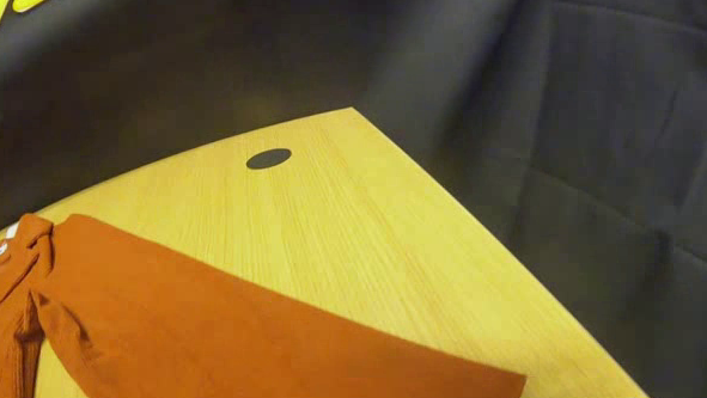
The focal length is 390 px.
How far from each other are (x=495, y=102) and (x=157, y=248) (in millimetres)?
565

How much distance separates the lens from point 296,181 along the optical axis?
38.1 cm

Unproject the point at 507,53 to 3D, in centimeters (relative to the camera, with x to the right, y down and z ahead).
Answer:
(24.4, -29.0, 56.6)

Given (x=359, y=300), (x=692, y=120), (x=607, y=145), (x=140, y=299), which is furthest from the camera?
(x=607, y=145)

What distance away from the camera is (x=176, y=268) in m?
0.279

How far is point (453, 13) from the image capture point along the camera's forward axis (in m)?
0.525

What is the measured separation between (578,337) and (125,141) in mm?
600

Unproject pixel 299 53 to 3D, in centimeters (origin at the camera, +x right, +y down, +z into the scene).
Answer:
(-8.3, -24.1, 51.5)

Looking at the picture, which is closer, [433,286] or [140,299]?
[433,286]

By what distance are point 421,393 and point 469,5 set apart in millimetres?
603

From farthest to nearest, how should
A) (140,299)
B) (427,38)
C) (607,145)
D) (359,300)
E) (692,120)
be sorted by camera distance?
(427,38) > (607,145) > (692,120) > (140,299) > (359,300)

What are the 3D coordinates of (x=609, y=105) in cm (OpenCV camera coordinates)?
(36.7, -17.8, 46.4)

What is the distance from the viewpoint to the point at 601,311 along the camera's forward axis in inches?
20.73

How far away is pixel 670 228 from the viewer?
40.2 centimetres

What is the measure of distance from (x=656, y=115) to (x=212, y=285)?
1.878ft

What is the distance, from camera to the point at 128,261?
0.987 ft

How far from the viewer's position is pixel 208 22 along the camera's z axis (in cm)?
43.9

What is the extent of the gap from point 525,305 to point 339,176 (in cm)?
23.2

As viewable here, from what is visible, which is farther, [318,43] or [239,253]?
[318,43]

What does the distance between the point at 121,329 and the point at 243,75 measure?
412mm

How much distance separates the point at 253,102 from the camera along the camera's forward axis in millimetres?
539

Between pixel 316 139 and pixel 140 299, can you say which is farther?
pixel 316 139

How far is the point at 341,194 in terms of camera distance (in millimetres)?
341
